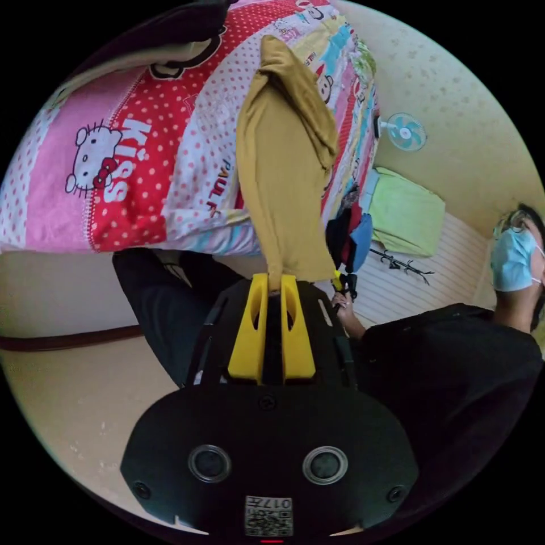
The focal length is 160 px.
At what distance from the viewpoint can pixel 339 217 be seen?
32.35 inches

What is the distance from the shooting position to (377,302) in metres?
2.187

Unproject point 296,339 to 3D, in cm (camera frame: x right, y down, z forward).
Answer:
(1.1, 3.0, 7.5)

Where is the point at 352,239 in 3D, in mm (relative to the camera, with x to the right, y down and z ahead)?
(386, -191, 720)

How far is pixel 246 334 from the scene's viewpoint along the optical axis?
7.6cm

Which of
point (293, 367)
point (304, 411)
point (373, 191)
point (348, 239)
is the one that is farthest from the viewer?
point (373, 191)

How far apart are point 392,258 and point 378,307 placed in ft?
2.670

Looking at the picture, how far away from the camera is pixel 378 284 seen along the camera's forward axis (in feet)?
7.055

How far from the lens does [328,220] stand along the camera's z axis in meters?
0.763

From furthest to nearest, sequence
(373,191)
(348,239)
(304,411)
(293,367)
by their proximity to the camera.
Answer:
1. (373,191)
2. (348,239)
3. (293,367)
4. (304,411)

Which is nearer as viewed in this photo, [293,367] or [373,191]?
[293,367]

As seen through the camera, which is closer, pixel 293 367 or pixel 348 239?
pixel 293 367

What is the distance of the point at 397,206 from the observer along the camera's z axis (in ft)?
5.059

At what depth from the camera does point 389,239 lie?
1730 mm

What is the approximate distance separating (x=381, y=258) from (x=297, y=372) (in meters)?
2.501

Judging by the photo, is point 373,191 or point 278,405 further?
point 373,191

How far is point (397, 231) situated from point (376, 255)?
0.513m

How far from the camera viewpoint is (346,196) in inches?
31.49

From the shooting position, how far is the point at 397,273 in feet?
6.465

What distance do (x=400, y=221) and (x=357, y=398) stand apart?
2.304m

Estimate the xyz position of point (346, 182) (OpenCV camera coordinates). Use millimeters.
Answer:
(386, -515, 723)

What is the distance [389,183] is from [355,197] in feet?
4.501

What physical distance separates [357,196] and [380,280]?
68.63 inches
